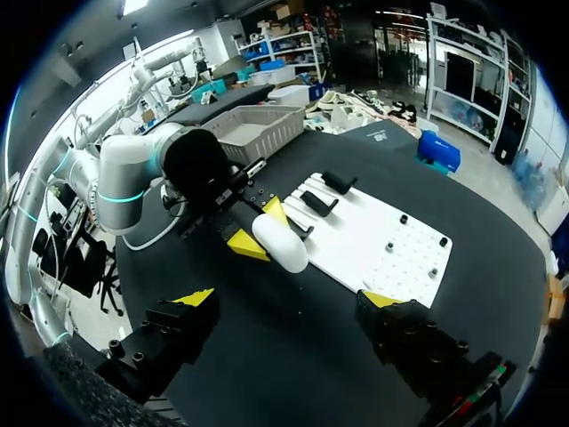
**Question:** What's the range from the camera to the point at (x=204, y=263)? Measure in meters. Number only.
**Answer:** 0.311

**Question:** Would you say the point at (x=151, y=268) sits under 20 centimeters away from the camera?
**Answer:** No.

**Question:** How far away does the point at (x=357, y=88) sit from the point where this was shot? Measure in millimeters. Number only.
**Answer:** 2915

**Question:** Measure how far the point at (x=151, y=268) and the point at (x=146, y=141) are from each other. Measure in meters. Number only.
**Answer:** 0.268

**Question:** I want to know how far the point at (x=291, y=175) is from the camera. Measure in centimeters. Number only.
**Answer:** 40.3

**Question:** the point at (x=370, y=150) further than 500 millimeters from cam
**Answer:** No.

